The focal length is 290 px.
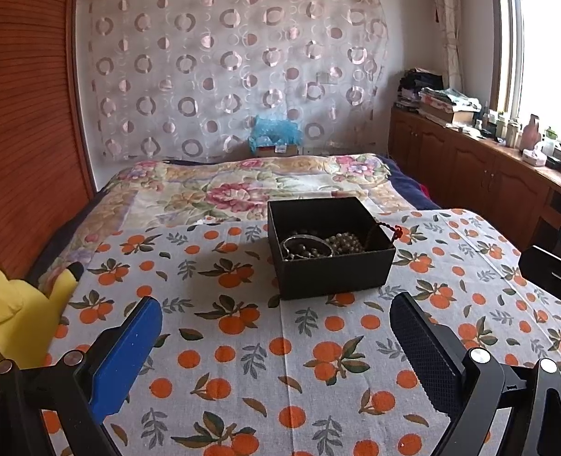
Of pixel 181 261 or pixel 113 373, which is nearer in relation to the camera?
pixel 113 373

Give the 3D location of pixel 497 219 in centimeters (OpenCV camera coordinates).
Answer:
(116.9, -3.1, 120.2)

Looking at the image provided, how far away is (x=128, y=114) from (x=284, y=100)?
47.15 inches

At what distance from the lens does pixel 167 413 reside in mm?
189

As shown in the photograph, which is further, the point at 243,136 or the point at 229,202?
the point at 243,136

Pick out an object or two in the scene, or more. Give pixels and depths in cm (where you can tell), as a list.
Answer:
- black open box [335, 273]: 29.7 cm
- silver bangle [307, 247]
- red cord [396, 230]
- dark bead string [344, 243]
- floral quilt [249, 189]: 123.1 cm
- orange-print cloth [249, 370]: 23.4 cm

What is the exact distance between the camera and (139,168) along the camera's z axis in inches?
51.15

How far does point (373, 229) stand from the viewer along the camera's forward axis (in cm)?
34.2

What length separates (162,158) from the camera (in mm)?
2041

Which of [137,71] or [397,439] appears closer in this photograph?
[397,439]

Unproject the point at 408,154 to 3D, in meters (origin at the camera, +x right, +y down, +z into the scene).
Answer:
(0.999, -0.568, 2.011)

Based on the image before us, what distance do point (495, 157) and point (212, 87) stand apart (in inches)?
74.19

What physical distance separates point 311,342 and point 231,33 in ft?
6.748

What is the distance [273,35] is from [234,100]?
1.874 ft

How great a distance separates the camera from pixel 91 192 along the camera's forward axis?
1.139 meters

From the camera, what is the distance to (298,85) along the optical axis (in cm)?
194.3

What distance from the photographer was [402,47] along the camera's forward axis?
182.7 cm

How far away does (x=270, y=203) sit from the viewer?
378 millimetres
